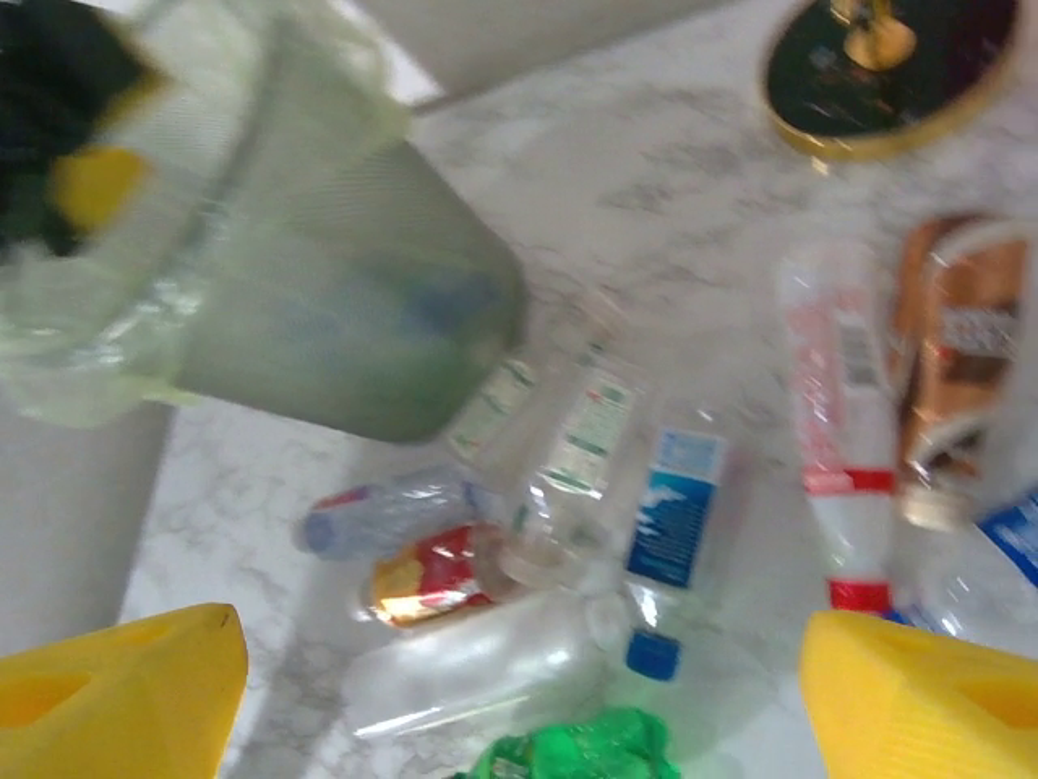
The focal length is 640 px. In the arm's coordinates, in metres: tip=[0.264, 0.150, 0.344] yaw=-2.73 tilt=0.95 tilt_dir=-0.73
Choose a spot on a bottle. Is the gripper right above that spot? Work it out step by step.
Bottle: pixel (368, 520)
Where the gripper would land: (824, 662)
Gap right in the picture ≈ -0.308 m
Gap up in the picture ≈ 0.103 m
Picture right, in the arm's axes = (cos(yaw), sin(yaw)) = (cos(-2.73), sin(-2.73)) = (-0.916, -0.400)
Picture up, in the arm's axes = (-sin(yaw), cos(yaw)) = (0.400, -0.916)
Move = gap right × picture right + gap up × picture up = -0.308 × (-0.916, -0.400) + 0.103 × (0.400, -0.916) = (0.323, 0.029) m
Target = tip + move = (0.264, 0.150) + (0.323, 0.029) = (0.587, 0.179) m
Length of the move = √(0.323² + 0.029²) = 0.324 m
Lined up (within 0.02 m)? 0.324 ≥ 0.02, so no
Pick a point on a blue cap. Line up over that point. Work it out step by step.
Blue cap: pixel (654, 656)
Where the gripper would land: (824, 662)
Gap right in the picture ≈ -0.085 m
Gap up in the picture ≈ 0.002 m
Picture right, in the arm's axes = (cos(yaw), sin(yaw)) = (cos(-2.73), sin(-2.73)) = (-0.916, -0.400)
Picture up, in the arm's axes = (-sin(yaw), cos(yaw)) = (0.400, -0.916)
Move = gap right × picture right + gap up × picture up = -0.085 × (-0.916, -0.400) + 0.002 × (0.400, -0.916) = (0.079, 0.032) m
Target = tip + move = (0.264, 0.150) + (0.079, 0.032) = (0.343, 0.182) m
Length of the move = √(0.079² + 0.032²) = 0.085 m
Lined up before moving (within 0.02 m)? 0.085 ≥ 0.02, so no
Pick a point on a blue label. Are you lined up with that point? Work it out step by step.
Blue label: pixel (690, 458)
Where the gripper would land: (824, 662)
Gap right in the picture ≈ -0.048 m
Gap up in the picture ≈ 0.110 m
Picture right, in the arm's axes = (cos(yaw), sin(yaw)) = (cos(-2.73), sin(-2.73)) = (-0.916, -0.400)
Picture up, in the arm's axes = (-sin(yaw), cos(yaw)) = (0.400, -0.916)
Move = gap right × picture right + gap up × picture up = -0.048 × (-0.916, -0.400) + 0.110 × (0.400, -0.916) = (0.088, -0.082) m
Target = tip + move = (0.264, 0.150) + (0.088, -0.082) = (0.352, 0.068) m
Length of the move = √(0.088² + (-0.082)²) = 0.120 m
Lined up (within 0.02 m)? 0.120 ≥ 0.02, so no
